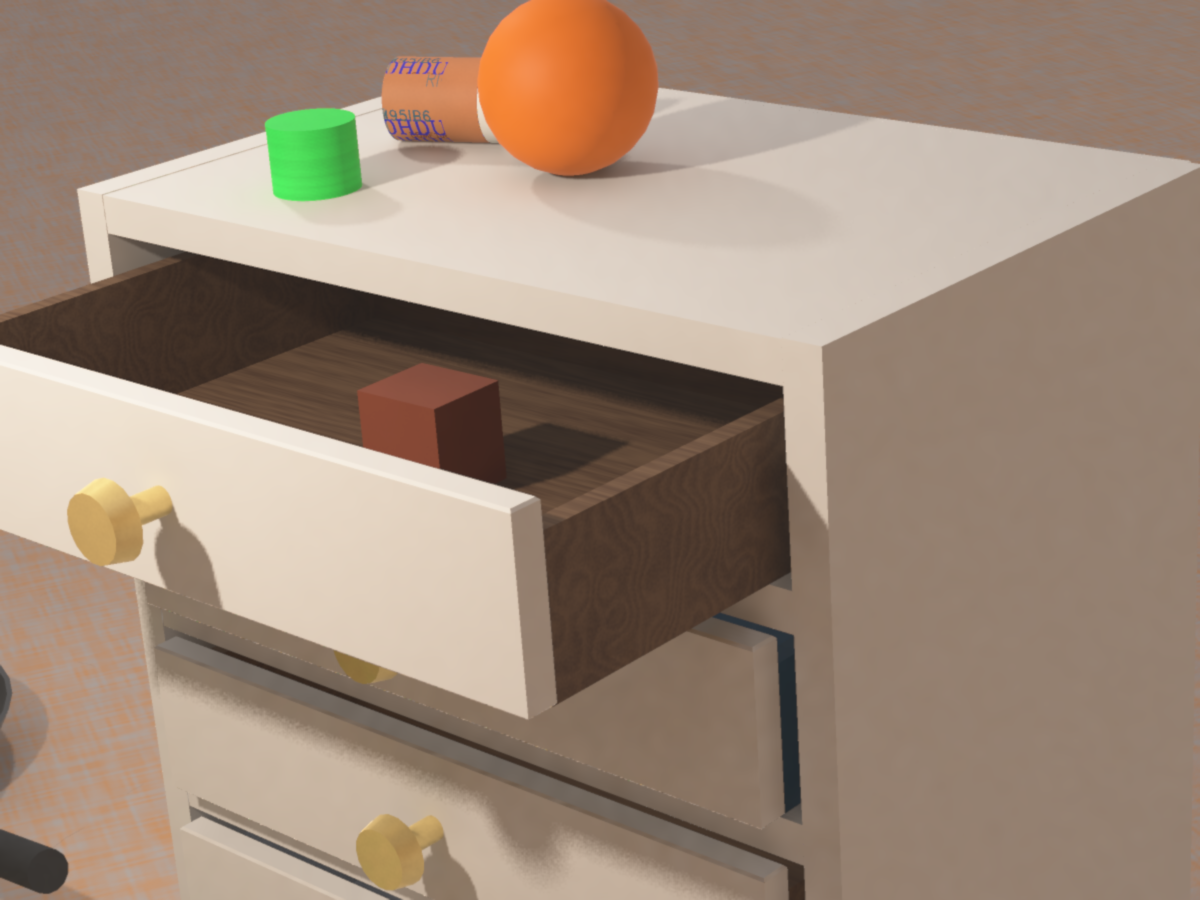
For my depth test, please say which of pixel (21, 853) and the ball located at (568, 84) is the farther object.
(A) the ball located at (568, 84)
(B) pixel (21, 853)
=> (B)
What's the depth to the cylinder located at (313, 154)?
(A) 11 centimeters
(B) 93 centimeters
(C) 46 centimeters
(D) 23 centimeters
=> (B)
At what distance from the camera does the block located at (436, 421) appear?
(A) 328 centimeters
(B) 43 centimeters
(C) 85 centimeters
(D) 167 centimeters
=> (C)
Which has the larger distance to the camera, pixel (994, 475) or pixel (2, 708)?
(A) pixel (2, 708)
(B) pixel (994, 475)
=> (A)
The cylinder located at (313, 154) to pixel (11, 499), how far?
(A) 9 centimeters
(B) 17 centimeters
(C) 5 centimeters
=> (B)
Which is at less depth: pixel (807, 897) or pixel (141, 688)?
(A) pixel (807, 897)
(B) pixel (141, 688)
=> (A)
